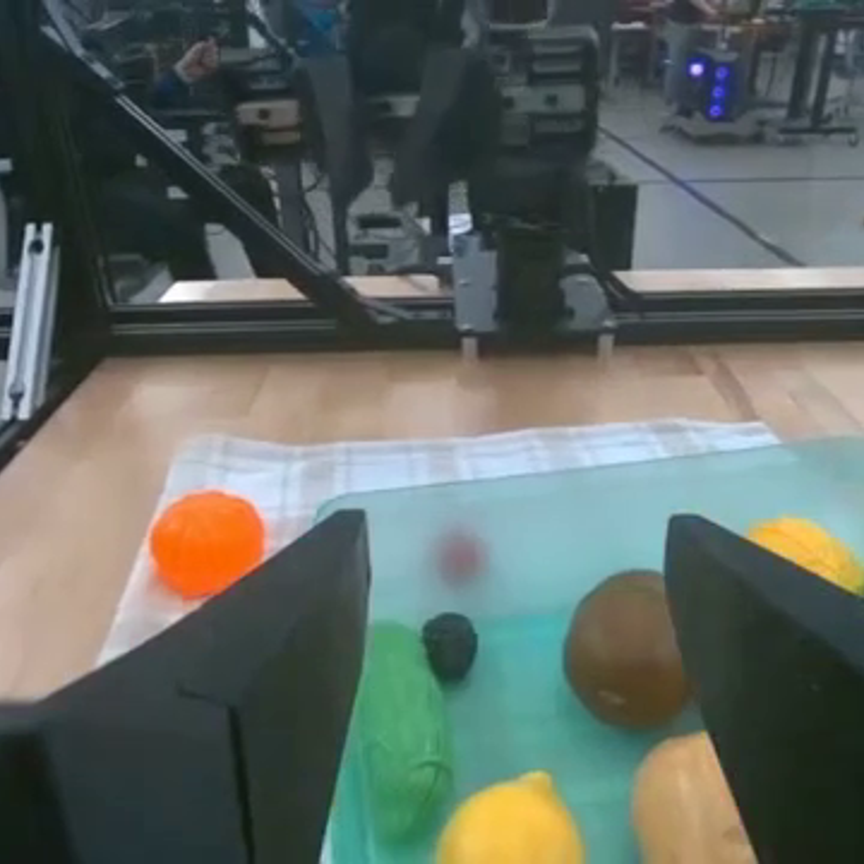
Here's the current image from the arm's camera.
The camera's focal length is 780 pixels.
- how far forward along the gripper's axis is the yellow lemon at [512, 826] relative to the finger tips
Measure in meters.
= 0.067
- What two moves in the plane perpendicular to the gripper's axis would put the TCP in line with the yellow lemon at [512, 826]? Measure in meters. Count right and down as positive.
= (0.007, 0.124)
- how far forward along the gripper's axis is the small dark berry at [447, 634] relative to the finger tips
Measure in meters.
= 0.169
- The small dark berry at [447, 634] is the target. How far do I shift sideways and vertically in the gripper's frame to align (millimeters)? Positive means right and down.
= (-11, 133)
